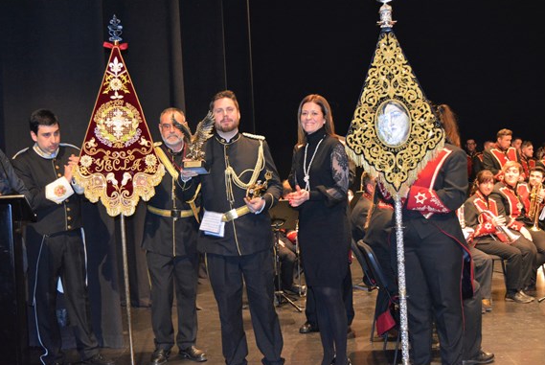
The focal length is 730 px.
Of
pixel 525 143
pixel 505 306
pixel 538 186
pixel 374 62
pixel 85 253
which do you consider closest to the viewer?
pixel 374 62

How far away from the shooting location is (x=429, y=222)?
4.20 m

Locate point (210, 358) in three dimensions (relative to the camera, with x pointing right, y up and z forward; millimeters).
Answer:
(-459, -1298, 5336)

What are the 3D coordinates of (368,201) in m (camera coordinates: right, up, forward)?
(0.92, -0.18, 6.94)

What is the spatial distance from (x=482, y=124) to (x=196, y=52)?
7.89 metres

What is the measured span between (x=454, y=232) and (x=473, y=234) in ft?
8.71

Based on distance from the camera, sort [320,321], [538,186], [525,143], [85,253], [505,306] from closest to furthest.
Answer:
[320,321], [85,253], [505,306], [538,186], [525,143]

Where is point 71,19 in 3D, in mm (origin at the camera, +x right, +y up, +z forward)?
(-1593, 1289, 5734)

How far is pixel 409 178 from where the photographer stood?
12.6 feet

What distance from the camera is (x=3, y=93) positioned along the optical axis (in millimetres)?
5590

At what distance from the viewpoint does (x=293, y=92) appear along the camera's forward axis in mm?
14363

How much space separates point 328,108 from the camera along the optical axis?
4.53m

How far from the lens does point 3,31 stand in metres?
5.61

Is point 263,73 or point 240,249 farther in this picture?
point 263,73

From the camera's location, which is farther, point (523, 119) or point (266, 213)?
point (523, 119)

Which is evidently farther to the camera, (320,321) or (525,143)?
(525,143)

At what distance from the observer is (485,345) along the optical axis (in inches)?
211

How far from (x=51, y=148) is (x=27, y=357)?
1.80 metres

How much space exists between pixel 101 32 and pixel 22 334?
289cm

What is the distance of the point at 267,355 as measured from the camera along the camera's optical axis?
15.2 feet

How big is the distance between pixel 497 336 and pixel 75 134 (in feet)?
12.0

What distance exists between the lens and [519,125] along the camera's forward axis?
15.4 meters

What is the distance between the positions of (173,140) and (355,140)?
1725 millimetres
